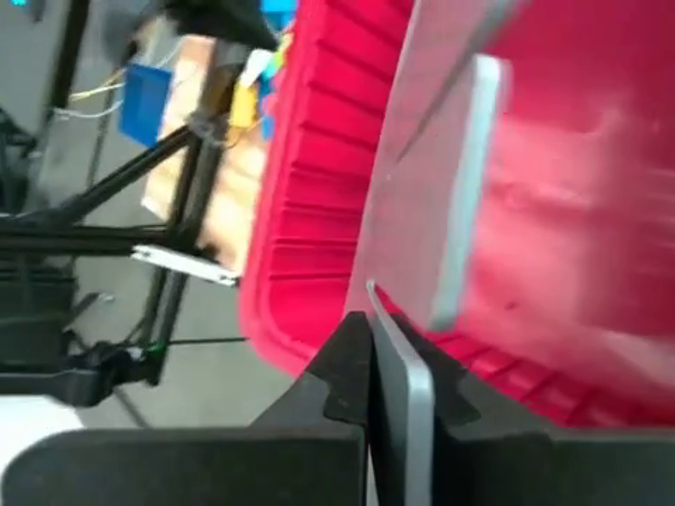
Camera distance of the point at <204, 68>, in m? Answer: 0.728 m
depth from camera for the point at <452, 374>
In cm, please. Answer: 7.5 cm
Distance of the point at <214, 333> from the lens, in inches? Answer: 76.2 in
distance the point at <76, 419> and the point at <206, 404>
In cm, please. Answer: 116.6 cm
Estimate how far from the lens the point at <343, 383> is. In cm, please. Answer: 7.1 cm
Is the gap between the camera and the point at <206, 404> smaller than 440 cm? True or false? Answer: true
